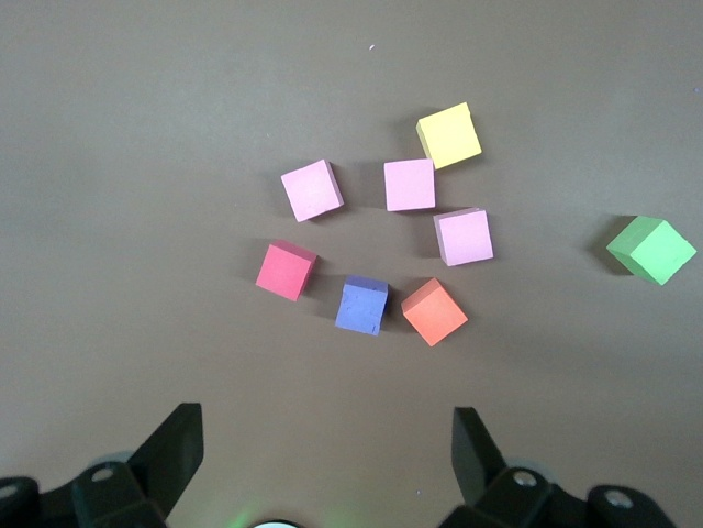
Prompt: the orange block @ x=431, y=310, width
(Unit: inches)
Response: 2.4 inches

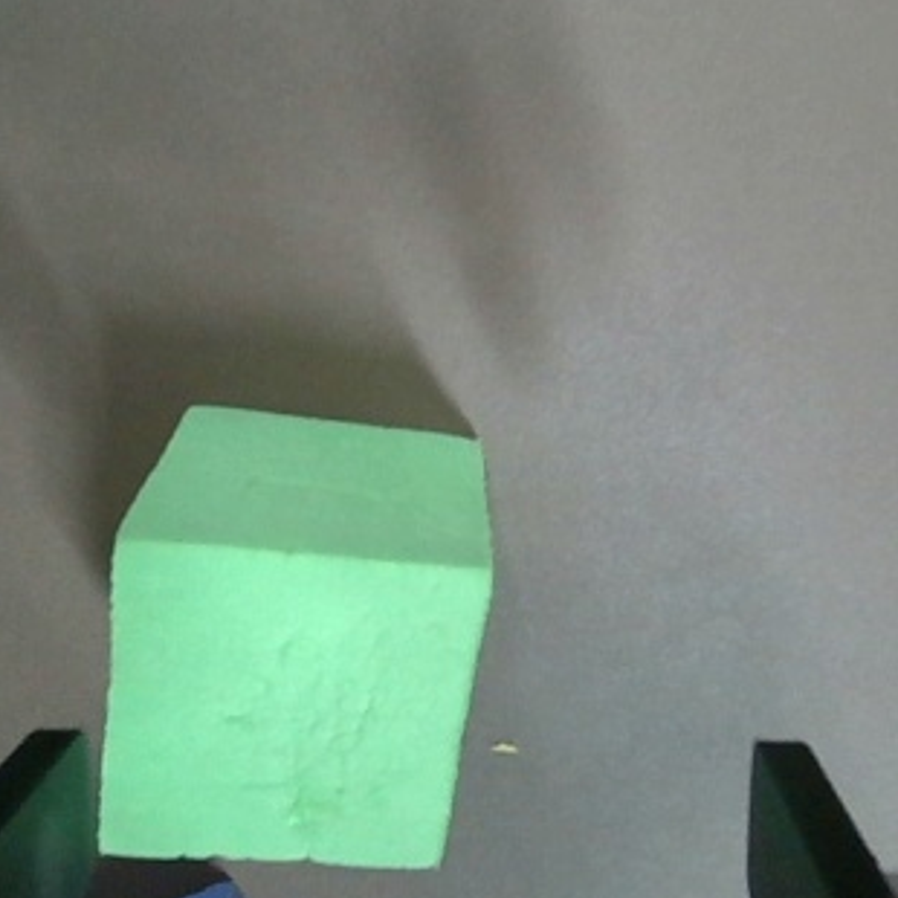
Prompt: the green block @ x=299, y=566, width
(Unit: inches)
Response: 2.3 inches

